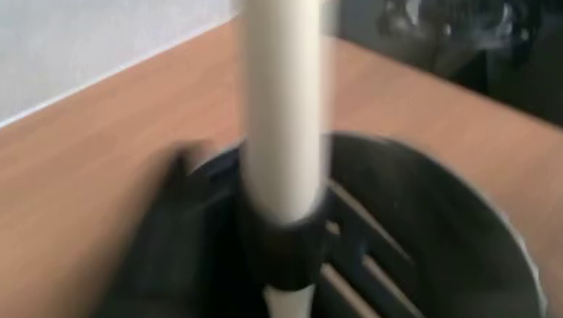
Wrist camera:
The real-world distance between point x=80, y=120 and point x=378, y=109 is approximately 37 centimeters.
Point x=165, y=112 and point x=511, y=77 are 41 centimeters apart.
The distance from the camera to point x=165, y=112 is 60 centimeters.
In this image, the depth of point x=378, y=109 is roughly 51 centimeters.
